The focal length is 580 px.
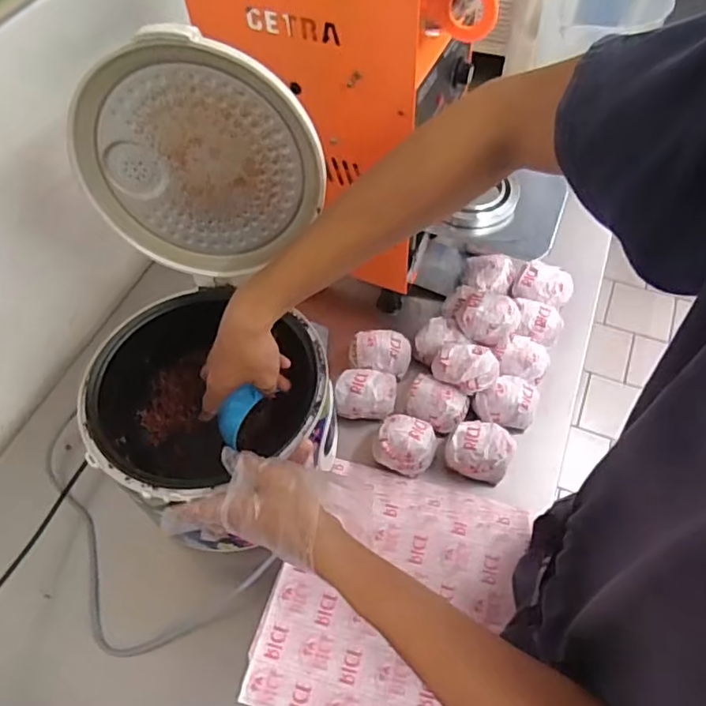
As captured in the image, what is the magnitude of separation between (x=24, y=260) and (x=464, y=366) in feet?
1.969

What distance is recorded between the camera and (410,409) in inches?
30.15

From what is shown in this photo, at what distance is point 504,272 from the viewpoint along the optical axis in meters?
0.866

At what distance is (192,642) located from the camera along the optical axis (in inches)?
27.31

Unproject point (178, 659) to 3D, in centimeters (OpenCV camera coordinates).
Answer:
(-20.6, 36.2, 68.4)

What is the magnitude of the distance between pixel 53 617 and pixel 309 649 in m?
0.303

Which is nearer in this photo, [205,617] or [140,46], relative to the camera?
[140,46]

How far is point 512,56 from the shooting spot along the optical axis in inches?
46.96

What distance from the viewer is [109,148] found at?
57.9cm

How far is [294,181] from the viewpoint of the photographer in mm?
592

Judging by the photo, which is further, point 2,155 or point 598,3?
point 598,3

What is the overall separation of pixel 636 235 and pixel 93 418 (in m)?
0.520

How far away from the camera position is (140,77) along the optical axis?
1.727 feet

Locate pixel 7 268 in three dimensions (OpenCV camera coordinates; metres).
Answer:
(-0.450, -0.111, 0.756)

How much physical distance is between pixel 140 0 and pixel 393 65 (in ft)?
1.526

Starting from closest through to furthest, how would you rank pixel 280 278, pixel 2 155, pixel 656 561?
pixel 656 561 → pixel 280 278 → pixel 2 155

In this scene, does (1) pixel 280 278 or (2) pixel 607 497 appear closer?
(2) pixel 607 497

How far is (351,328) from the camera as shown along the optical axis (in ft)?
2.838

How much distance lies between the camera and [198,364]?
0.714 m

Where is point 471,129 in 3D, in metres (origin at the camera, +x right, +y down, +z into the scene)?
(0.083, -0.157, 0.408)

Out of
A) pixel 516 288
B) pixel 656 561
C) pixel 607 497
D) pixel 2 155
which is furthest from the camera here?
pixel 516 288

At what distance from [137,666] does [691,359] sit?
66.4 cm

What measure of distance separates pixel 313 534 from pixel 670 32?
0.401 metres
